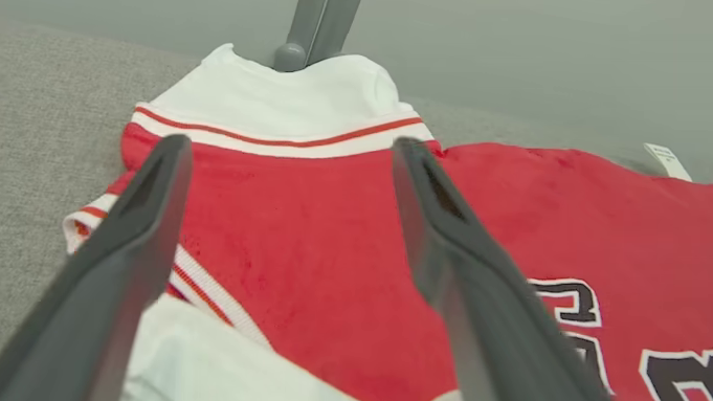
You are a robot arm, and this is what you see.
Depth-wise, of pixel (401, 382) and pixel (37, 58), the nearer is pixel (401, 382).
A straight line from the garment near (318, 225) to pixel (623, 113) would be 72 centimetres long.
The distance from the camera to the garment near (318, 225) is 21 centimetres.
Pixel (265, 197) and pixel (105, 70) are 12 centimetres apart.
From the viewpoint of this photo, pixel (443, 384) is 18 centimetres away.
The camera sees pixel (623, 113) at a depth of 79 centimetres.
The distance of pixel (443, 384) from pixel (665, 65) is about 73 centimetres.
